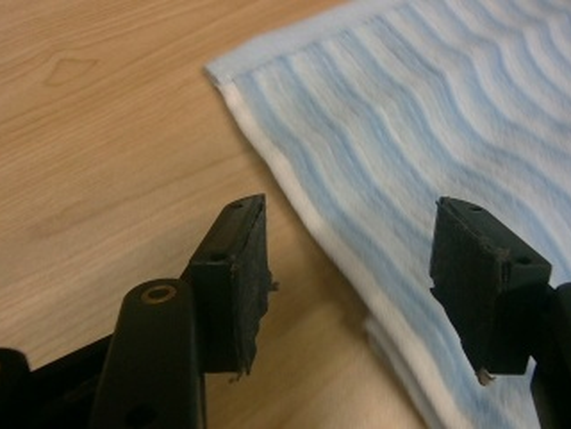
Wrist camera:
Say which is nearer to the lens: the spot at pixel x=168, y=217 or the spot at pixel x=446, y=83. -> The spot at pixel x=168, y=217.
Tell me how far into the scene the spot at pixel x=88, y=38 sits, measured from the camera. Write numbers in words. -> Seventeen centimetres.
What distance separates the spot at pixel x=284, y=111 from the camera? Write numbers in words. -> Seventeen centimetres.
